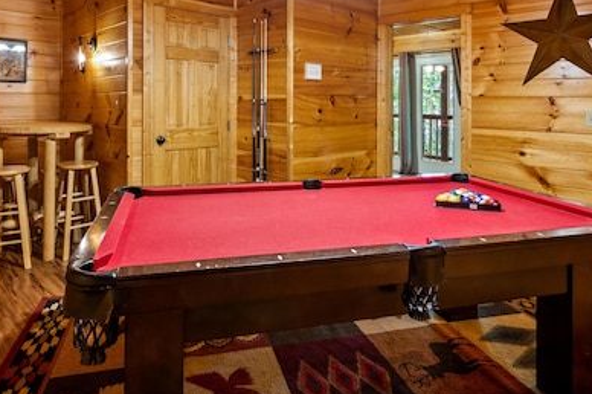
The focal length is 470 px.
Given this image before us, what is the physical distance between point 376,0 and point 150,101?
2.31 meters

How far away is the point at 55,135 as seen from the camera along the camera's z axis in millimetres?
3492

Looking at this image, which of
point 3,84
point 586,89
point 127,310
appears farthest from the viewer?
point 3,84

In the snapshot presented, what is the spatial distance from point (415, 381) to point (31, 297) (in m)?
2.32

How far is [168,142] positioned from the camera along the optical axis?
397 centimetres

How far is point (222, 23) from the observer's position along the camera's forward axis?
4188 mm

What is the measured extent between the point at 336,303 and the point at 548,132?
2960 millimetres

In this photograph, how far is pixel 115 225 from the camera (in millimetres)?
1552

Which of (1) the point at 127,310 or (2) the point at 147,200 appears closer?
(1) the point at 127,310

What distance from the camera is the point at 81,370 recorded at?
210 centimetres

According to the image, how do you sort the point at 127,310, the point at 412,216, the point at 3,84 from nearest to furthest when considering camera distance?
1. the point at 127,310
2. the point at 412,216
3. the point at 3,84

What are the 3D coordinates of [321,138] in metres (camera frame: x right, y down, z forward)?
(0.21, -0.52, 4.09)

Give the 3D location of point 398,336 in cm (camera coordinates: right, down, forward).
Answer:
(52, 70, 249)

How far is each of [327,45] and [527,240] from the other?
293cm

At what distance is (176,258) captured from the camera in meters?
1.31

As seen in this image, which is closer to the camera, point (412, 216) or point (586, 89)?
point (412, 216)

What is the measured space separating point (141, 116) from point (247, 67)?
1.04m

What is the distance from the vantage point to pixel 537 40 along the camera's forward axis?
3.62m

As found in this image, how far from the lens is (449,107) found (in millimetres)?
7453

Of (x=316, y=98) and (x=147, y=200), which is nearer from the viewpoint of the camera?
(x=147, y=200)

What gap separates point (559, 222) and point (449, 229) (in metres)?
0.46

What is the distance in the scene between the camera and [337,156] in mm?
4262

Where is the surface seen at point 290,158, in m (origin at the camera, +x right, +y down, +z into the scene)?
(-0.05, -0.32, 3.86)
